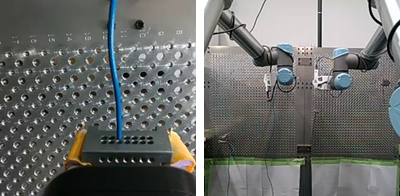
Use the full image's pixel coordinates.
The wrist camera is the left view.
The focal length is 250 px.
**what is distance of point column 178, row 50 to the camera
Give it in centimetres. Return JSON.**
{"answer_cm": 26.7}

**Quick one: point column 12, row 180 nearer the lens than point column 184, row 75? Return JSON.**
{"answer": false}

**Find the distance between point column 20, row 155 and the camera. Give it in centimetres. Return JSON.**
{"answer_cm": 32.2}

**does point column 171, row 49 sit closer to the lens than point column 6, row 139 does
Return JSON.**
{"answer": true}

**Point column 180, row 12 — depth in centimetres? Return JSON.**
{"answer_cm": 25.6}

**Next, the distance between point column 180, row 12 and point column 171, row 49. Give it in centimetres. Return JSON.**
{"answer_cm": 3.9}

